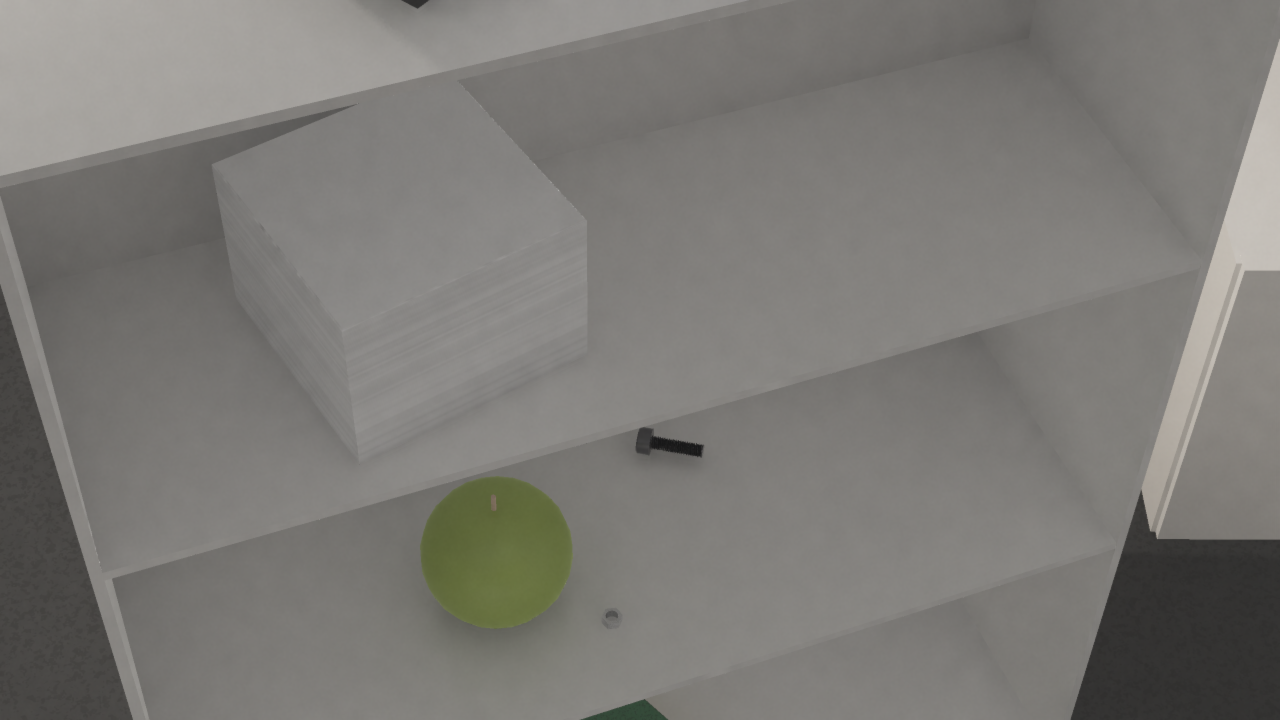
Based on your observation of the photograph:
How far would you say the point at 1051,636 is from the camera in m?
1.264

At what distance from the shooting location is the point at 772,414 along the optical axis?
47.44 inches

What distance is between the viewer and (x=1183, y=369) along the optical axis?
1353 mm

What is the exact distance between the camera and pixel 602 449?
1.186 meters

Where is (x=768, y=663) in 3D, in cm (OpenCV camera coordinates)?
(8.2, 19.4, 135.3)

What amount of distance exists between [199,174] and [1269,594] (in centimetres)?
79.7

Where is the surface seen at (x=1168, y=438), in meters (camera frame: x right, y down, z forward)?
(0.346, 0.051, 1.389)

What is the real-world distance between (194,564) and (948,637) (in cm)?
50.3

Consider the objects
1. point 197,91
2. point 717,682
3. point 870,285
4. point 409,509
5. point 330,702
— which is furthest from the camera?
point 717,682

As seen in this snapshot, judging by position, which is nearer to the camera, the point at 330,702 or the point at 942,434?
the point at 330,702

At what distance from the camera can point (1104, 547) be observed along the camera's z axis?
1146 mm

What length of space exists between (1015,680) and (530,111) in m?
0.546

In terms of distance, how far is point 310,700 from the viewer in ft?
3.524

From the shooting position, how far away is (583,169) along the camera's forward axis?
40.15 inches

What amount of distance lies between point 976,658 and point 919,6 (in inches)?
19.20

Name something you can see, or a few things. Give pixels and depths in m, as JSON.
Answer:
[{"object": "nut", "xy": [611, 623], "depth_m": 1.102}]

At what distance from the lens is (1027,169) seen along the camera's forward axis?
1024 mm

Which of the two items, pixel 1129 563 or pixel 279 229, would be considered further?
pixel 1129 563
